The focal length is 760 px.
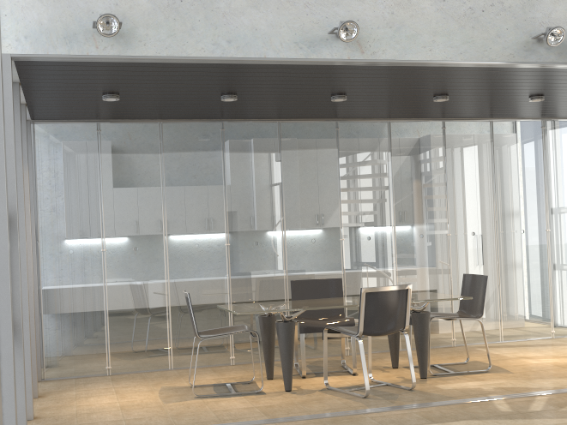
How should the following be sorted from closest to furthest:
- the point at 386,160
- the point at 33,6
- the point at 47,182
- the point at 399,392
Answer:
the point at 33,6, the point at 399,392, the point at 47,182, the point at 386,160

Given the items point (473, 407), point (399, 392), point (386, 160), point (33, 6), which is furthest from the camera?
point (386, 160)

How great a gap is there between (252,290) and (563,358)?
332 centimetres

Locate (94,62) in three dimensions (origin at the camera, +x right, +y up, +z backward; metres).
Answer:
(-1.37, 1.09, -5.53)

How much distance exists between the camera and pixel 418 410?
5784mm

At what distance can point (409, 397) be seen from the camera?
6.29 m

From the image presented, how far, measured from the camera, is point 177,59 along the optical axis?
550cm

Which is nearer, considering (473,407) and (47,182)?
(473,407)

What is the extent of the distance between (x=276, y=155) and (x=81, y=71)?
317cm

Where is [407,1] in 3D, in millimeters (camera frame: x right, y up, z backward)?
(963, 1639, -6003)

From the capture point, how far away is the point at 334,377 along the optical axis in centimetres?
731

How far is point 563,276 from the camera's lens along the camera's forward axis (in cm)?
945

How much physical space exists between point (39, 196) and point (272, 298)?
2.73 meters

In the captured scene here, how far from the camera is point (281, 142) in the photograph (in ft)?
28.2

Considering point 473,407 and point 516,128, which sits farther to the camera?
point 516,128

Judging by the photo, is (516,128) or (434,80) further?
(516,128)

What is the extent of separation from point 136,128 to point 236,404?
11.0ft

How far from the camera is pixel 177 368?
8130 millimetres

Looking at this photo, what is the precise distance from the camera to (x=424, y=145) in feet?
29.6

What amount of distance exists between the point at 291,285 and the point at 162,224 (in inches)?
60.8

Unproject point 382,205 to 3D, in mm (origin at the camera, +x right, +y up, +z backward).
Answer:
(1140, 82, -8865)

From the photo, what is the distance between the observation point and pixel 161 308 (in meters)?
8.12

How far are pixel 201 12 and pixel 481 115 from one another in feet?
14.7
